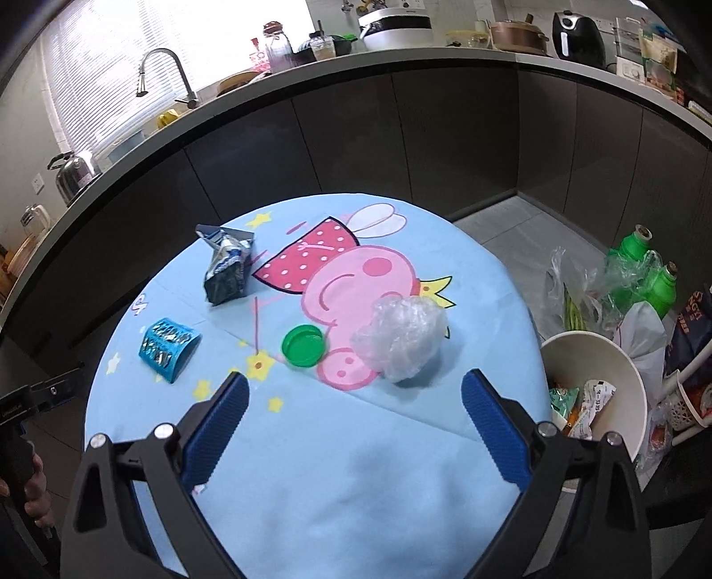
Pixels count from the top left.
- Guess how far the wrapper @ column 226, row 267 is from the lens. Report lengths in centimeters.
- 26.6 centimeters.
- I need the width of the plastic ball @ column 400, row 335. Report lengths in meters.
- 0.051 meters.
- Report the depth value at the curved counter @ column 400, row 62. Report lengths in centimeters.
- 65.1 centimeters.
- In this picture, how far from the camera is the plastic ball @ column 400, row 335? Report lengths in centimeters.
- 17.1 centimeters.
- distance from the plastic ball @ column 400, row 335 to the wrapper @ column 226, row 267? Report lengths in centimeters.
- 19.9 centimeters.
